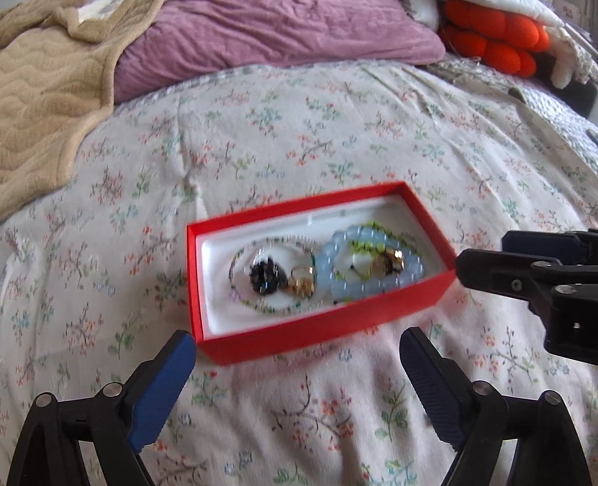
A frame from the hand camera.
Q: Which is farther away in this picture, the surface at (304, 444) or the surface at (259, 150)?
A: surface at (259, 150)
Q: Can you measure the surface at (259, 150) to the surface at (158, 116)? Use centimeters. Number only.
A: 18.1
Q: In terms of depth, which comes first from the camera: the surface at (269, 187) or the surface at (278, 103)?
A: surface at (269, 187)
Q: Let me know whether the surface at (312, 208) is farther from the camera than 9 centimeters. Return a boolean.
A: True
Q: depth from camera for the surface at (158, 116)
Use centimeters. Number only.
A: 33.4
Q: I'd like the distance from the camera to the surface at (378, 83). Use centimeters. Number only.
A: 37.9
